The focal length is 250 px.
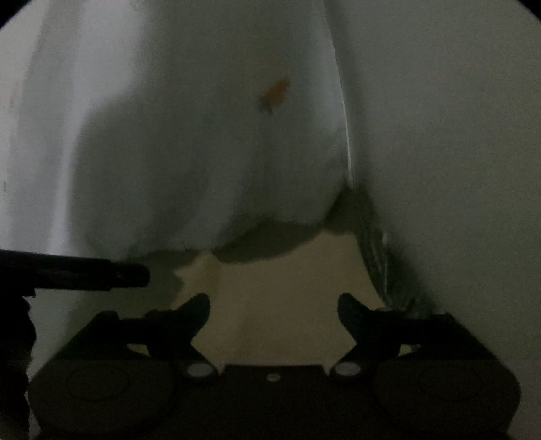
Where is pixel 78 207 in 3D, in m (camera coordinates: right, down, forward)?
(-0.366, -0.048, 0.355)

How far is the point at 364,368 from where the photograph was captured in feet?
0.175

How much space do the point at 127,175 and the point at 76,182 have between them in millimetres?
112

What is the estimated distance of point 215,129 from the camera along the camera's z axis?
0.334 m

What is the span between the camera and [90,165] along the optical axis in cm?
31.9

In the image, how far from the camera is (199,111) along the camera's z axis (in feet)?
1.034

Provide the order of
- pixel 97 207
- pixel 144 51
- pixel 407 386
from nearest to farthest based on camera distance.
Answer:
pixel 407 386, pixel 144 51, pixel 97 207

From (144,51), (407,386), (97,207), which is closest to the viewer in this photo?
(407,386)

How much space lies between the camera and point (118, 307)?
35.7cm

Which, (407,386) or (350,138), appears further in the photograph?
(350,138)

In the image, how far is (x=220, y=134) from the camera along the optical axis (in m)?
0.340

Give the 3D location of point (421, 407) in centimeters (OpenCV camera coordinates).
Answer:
(3.0, 3.7, 3.6)

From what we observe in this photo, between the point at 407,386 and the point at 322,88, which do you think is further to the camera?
the point at 322,88

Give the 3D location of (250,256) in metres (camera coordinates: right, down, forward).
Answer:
(-0.043, 0.038, 0.406)

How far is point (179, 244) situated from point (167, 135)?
8.30 inches

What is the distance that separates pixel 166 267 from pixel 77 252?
0.754 ft

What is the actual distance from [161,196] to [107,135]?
0.141m

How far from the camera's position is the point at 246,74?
29.6 centimetres

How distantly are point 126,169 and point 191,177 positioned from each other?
0.363 feet

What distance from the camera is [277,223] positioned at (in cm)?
44.3

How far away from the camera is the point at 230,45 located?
269mm

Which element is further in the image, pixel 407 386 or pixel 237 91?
pixel 237 91

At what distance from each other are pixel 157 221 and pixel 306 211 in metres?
0.261
